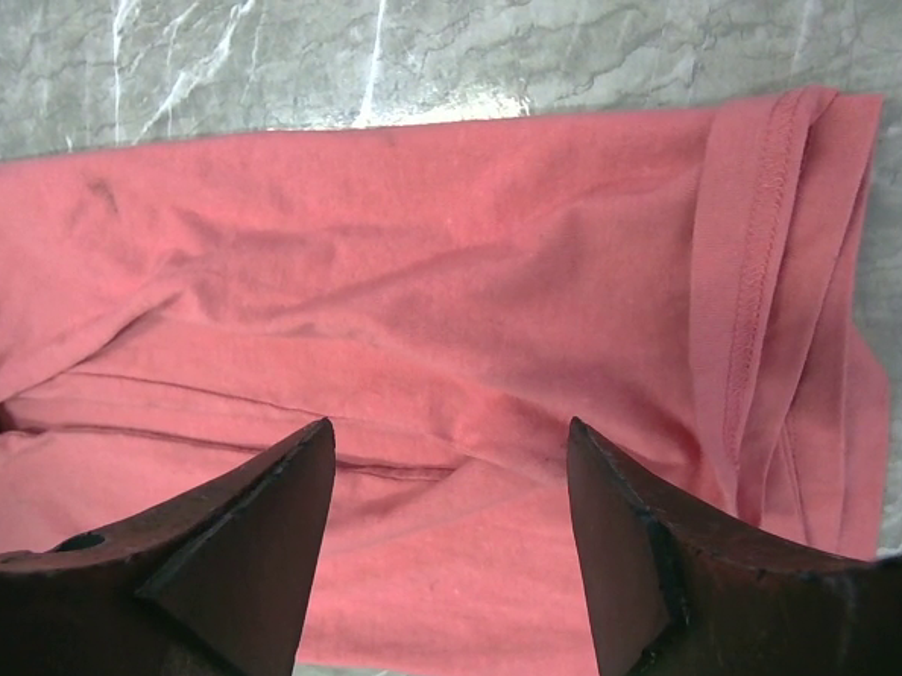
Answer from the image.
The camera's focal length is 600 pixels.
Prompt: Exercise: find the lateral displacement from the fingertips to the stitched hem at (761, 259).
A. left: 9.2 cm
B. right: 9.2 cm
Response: B.

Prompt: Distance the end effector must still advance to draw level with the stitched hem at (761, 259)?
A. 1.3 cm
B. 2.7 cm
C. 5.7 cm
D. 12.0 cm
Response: C.

